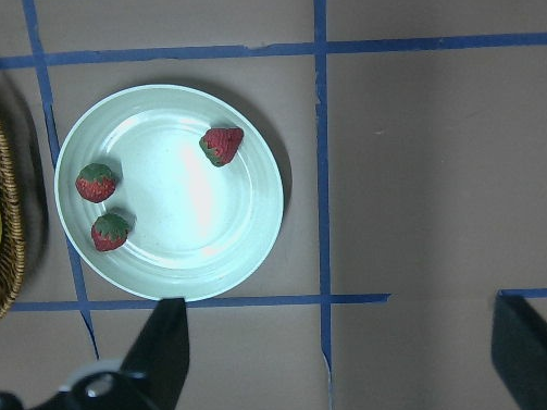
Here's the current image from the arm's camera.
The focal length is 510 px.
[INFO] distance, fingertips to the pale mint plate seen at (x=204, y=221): 0.320 m
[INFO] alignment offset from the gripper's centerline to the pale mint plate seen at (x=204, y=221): left 0.107 m, then down 0.055 m
